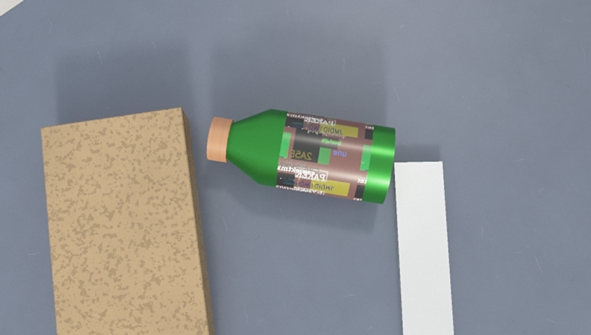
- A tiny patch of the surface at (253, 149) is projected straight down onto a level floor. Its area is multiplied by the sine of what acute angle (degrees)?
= 55
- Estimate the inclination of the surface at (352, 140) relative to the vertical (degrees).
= 73
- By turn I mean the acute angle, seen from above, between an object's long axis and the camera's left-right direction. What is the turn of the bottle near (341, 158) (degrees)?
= 9
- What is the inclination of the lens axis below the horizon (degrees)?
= 79
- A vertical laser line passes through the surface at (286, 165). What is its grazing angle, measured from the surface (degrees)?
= 56
